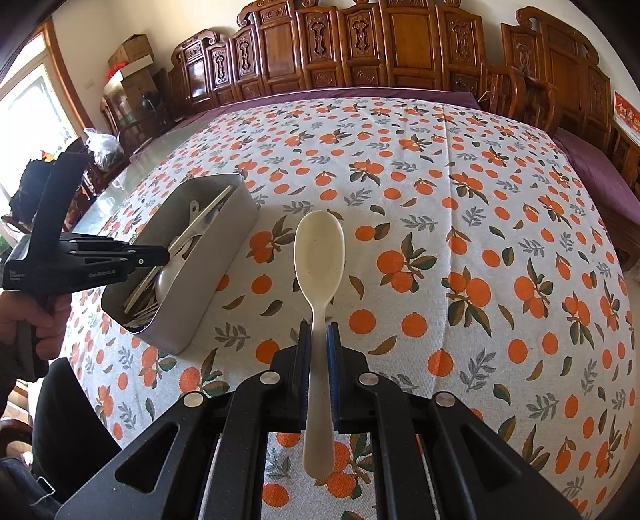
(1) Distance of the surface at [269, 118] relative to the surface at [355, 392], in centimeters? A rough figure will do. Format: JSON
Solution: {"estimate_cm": 64}
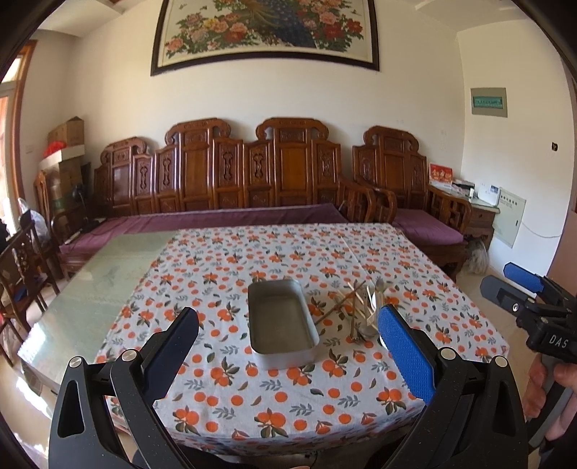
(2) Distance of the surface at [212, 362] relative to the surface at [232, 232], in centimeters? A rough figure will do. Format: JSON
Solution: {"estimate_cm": 60}
